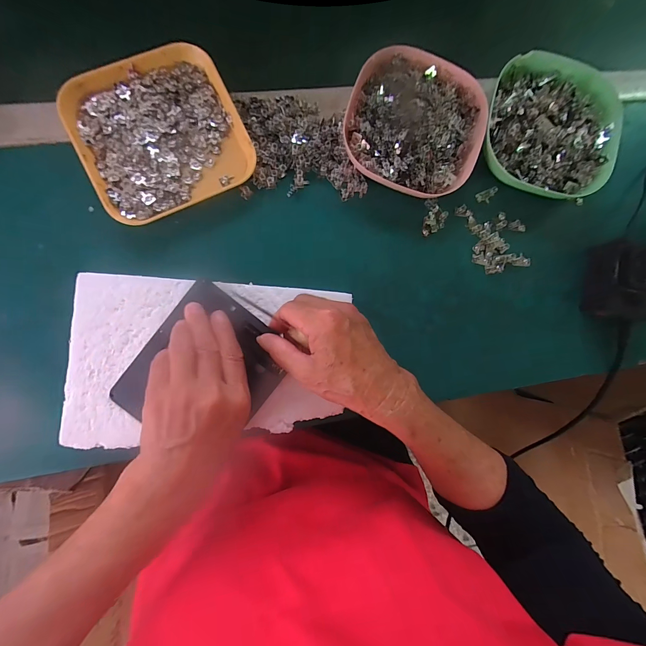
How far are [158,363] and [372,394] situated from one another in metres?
0.161

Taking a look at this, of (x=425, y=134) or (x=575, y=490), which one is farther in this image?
(x=575, y=490)

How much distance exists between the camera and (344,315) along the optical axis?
24.0 cm

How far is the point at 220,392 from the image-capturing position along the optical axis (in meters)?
0.234

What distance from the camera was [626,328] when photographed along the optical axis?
342 millimetres

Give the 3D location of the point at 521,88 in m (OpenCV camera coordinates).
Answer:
(0.205, -0.242, 0.334)

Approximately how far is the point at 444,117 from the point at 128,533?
422 mm

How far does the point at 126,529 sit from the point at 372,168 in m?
0.345

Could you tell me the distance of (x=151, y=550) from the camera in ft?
0.711

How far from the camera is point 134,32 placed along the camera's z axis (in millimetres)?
392

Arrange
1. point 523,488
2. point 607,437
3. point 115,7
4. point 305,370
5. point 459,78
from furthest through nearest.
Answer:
point 607,437
point 115,7
point 459,78
point 523,488
point 305,370

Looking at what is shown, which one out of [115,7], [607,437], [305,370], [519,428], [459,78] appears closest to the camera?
[305,370]

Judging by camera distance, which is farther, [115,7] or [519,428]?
[519,428]

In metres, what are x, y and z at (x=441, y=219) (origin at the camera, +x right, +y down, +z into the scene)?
(0.124, -0.109, 0.339)

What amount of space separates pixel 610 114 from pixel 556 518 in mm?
404

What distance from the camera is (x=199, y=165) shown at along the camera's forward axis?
314 millimetres

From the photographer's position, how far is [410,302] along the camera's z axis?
33.5 centimetres

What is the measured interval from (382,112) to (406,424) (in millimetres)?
288

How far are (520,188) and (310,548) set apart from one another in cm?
38.6

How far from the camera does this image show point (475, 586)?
212mm

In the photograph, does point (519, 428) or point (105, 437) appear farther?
point (519, 428)

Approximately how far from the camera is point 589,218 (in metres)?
0.351

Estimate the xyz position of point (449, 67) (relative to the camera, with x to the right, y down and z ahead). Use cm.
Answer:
(12.7, -25.6, 32.4)
